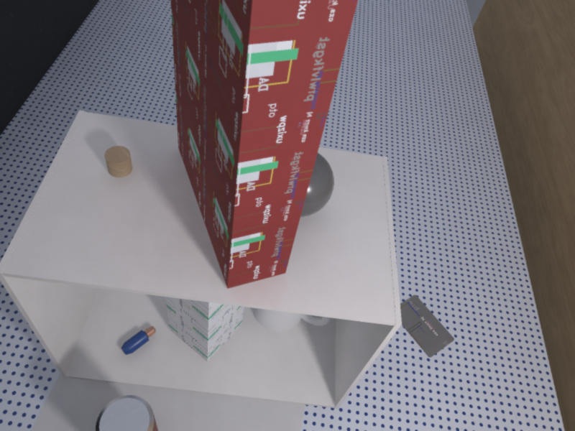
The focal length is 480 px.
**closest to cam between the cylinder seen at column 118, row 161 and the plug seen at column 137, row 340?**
the cylinder

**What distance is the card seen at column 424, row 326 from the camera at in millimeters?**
710 mm

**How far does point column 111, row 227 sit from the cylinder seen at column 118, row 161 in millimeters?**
67 mm

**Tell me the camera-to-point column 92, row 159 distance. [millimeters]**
488 mm

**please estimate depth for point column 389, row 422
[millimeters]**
618 mm

